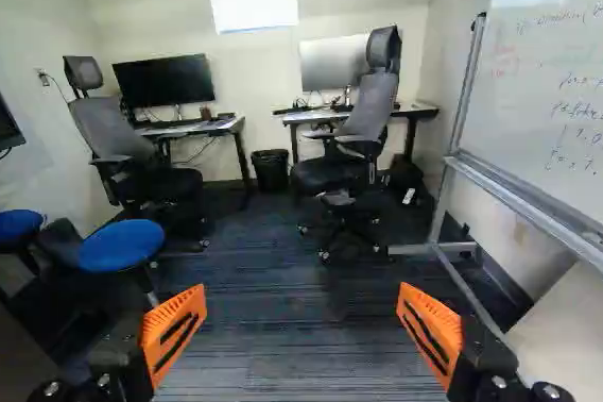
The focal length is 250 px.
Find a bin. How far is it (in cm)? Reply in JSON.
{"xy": [270, 168], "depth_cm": 252.5}
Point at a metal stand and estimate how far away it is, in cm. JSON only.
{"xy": [464, 111], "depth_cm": 114.9}
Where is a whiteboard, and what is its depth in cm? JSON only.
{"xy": [565, 96], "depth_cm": 68.3}
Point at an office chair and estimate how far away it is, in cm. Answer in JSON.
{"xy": [119, 127], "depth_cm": 167.4}
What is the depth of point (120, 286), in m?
1.61
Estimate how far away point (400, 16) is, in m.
2.06
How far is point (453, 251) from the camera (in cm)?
158.7
